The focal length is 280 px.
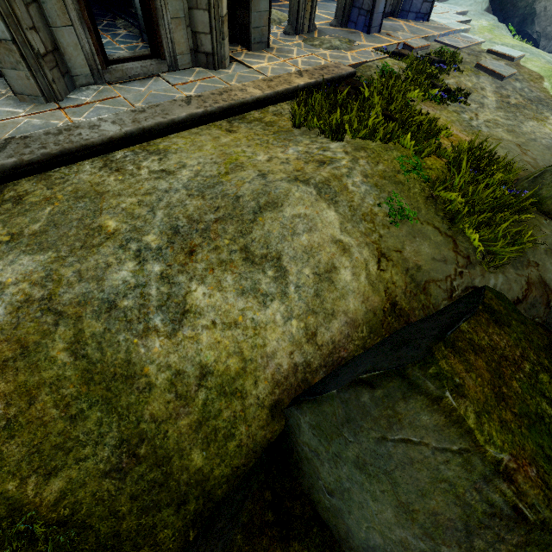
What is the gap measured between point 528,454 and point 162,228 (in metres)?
4.10

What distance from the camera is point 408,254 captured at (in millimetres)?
3584

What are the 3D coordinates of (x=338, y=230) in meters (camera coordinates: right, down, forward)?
(0.79, -0.57, 3.50)

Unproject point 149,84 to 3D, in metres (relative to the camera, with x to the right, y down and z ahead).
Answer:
(-2.72, -4.11, 5.93)

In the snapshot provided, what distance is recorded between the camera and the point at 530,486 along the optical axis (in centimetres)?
187

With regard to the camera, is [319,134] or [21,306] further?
[319,134]

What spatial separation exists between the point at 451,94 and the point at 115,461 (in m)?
10.7

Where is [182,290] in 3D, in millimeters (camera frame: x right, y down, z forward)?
(-1084, 165, 3197)

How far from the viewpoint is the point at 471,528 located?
201cm

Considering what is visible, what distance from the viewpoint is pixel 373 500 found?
8.07 ft

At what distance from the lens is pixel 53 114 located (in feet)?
16.0

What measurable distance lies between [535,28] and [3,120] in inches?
911

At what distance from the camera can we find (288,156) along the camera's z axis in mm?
4309

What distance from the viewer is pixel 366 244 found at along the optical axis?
11.5 feet

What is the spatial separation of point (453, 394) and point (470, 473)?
567 mm

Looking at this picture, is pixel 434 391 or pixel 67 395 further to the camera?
pixel 67 395

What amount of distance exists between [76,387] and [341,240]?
10.9 feet

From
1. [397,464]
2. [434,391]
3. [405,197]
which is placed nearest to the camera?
[434,391]

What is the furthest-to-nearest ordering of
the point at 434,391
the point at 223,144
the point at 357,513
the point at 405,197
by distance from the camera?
the point at 223,144 > the point at 405,197 > the point at 357,513 > the point at 434,391

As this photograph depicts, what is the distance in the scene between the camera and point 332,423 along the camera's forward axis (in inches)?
109

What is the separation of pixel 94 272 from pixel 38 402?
139cm

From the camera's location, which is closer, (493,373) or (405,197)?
(493,373)

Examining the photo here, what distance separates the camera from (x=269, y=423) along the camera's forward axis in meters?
3.42
